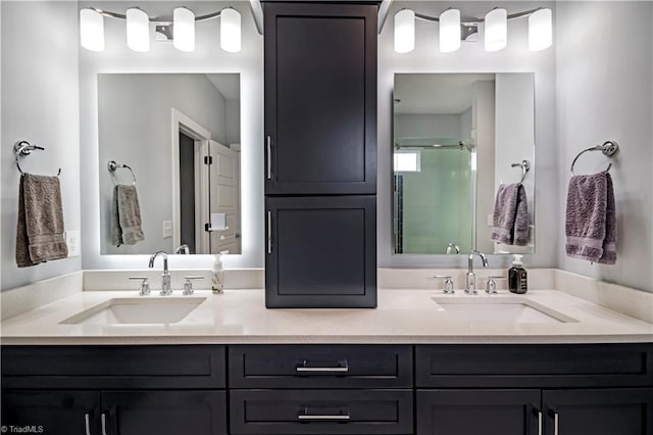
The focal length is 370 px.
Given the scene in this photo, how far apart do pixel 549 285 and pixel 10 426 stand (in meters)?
2.33

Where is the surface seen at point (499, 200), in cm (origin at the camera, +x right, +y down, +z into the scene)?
(88, -9, 191)

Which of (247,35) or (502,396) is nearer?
(502,396)

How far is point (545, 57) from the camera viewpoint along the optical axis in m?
1.91

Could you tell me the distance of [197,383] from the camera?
1.26 m

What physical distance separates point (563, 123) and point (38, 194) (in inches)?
94.1

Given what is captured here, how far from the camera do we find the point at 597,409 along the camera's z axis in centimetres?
128

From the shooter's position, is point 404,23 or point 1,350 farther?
point 404,23

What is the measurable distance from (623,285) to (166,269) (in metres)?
2.00

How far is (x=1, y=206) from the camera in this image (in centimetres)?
143

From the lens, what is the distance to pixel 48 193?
1552mm

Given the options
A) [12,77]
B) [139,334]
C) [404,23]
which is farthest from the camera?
[404,23]

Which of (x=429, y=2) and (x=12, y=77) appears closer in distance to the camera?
(x=12, y=77)

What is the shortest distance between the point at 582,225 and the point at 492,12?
3.61 ft

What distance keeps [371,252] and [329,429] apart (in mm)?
664

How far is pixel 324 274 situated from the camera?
1559 mm

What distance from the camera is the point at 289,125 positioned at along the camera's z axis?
1.54 meters

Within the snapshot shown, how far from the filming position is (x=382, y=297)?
1734mm

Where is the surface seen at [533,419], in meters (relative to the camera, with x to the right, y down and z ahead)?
(0.70, 0.68, 1.26)

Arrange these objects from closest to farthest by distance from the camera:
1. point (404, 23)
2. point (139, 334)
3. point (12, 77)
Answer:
point (139, 334)
point (12, 77)
point (404, 23)

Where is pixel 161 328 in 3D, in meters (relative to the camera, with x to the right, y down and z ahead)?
(-0.58, 0.39, 1.32)

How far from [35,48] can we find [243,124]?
3.01 ft

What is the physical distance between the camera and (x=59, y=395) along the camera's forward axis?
4.17 feet
